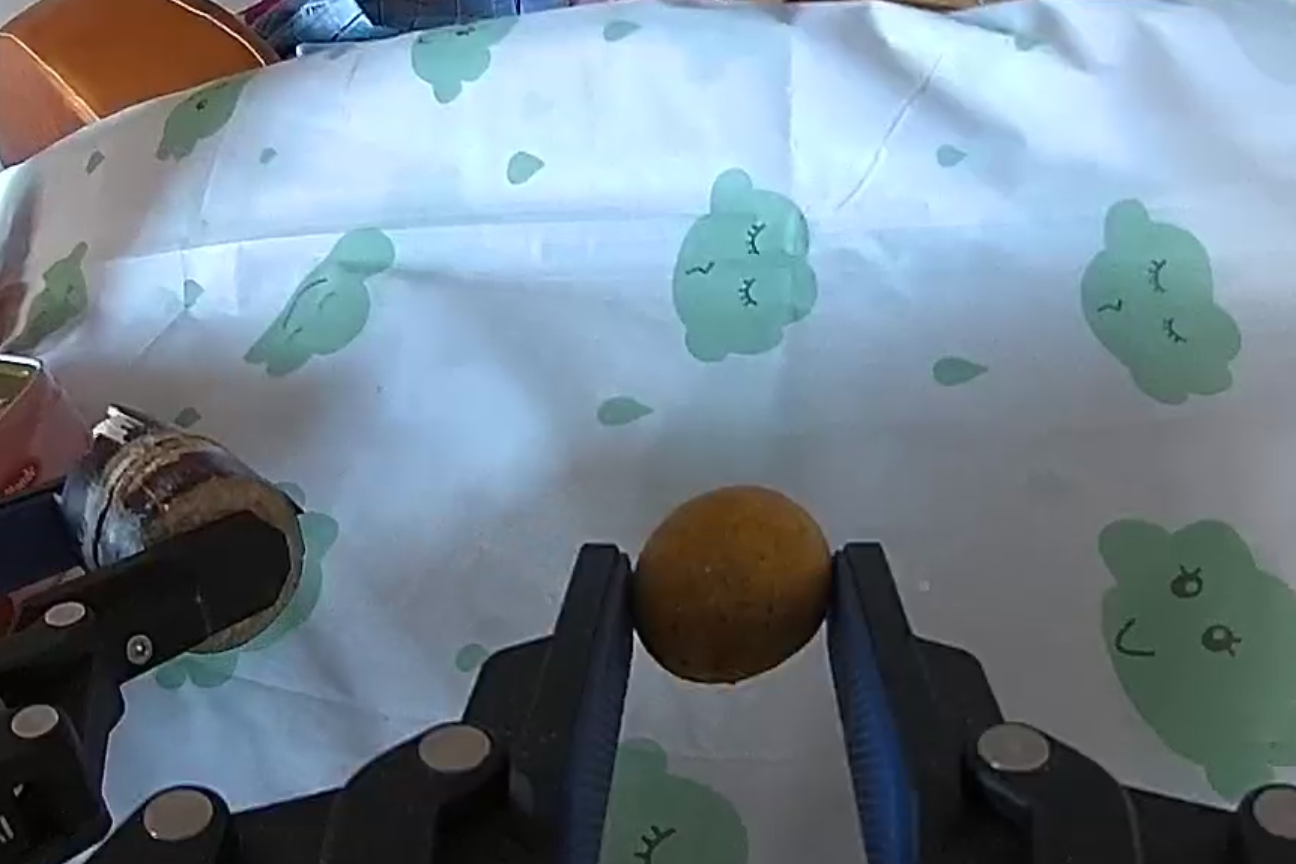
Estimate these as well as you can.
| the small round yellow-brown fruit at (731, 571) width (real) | 1.0 in |
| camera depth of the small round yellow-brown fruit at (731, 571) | 4.3 in |
